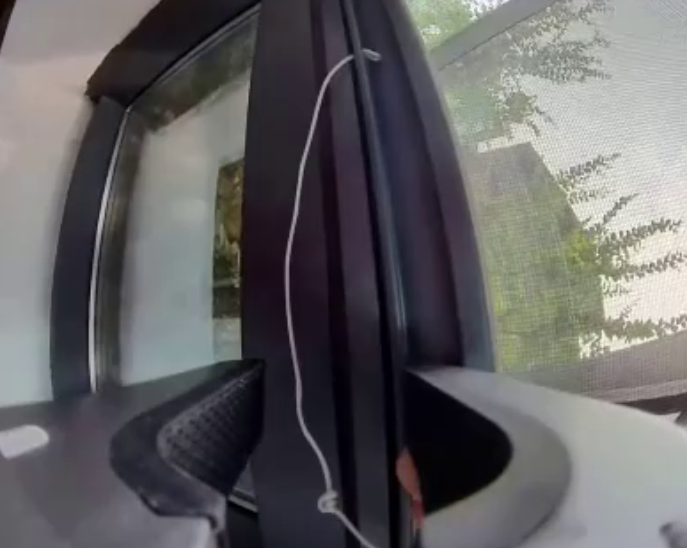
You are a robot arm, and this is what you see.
Along the viewing direction, how far away is the spot at pixel column 551, row 94? A rough figure will do. Use a full sentence. The depth of the spot at pixel column 551, row 94 is 317 millimeters.
Relative to the camera, is the spot at pixel column 558, row 84 nearer than the spot at pixel column 87, row 343? (yes/no) Yes
How much distance separates the camera from the spot at pixel column 119, row 59? A rough figure will do. Use a full sentence. Seen from the camera, the spot at pixel column 119, row 59 lies at a depth of 367 millimeters.
Depth check: which is nearer the camera, the spot at pixel column 102, row 380 or the spot at pixel column 544, row 178? Use a full sentence. Out of the spot at pixel column 102, row 380 and the spot at pixel column 544, row 178, closest to the camera is the spot at pixel column 544, row 178.
Is the spot at pixel column 480, row 31 less than 200 millimeters away from where the picture was taken? (yes/no) No
What is the direct line distance between the spot at pixel column 551, row 94 and the spot at pixel column 480, row 31? A rough figure will do. Use a full sentence. The spot at pixel column 551, row 94 and the spot at pixel column 480, row 31 sit about 201 millimeters from each other.
